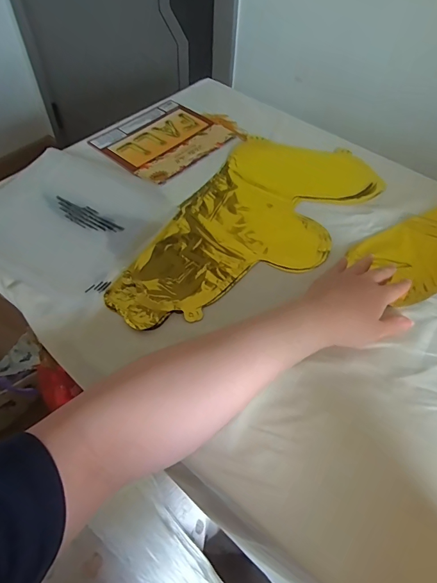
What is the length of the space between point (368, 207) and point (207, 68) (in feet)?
2.38

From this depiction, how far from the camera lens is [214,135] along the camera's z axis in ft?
2.16

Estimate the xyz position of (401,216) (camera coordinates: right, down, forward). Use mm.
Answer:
(267, -109, 549)

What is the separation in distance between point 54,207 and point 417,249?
19.79 inches

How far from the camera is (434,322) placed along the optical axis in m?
0.45

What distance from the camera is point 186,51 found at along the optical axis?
1.06m

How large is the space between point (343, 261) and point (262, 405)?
0.23m

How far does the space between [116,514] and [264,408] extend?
28.0 cm

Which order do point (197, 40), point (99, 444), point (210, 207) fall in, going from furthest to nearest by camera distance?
1. point (197, 40)
2. point (210, 207)
3. point (99, 444)

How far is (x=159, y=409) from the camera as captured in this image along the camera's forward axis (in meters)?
0.31

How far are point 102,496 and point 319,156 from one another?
22.48 inches

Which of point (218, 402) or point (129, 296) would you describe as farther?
point (129, 296)

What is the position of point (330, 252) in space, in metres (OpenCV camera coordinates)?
(0.150, -0.053, 0.501)

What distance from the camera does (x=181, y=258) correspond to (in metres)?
0.48

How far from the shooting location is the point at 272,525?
33.7 centimetres

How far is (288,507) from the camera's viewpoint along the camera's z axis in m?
0.34

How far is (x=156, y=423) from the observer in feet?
1.01

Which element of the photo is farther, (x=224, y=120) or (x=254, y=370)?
(x=224, y=120)

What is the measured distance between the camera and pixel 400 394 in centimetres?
38.8

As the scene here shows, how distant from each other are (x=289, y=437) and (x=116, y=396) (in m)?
0.17

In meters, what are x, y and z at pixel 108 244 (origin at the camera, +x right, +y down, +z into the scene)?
(-0.140, -0.060, 0.480)

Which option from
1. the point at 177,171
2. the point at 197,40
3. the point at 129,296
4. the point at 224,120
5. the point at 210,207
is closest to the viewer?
the point at 129,296

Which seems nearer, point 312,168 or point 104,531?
point 104,531
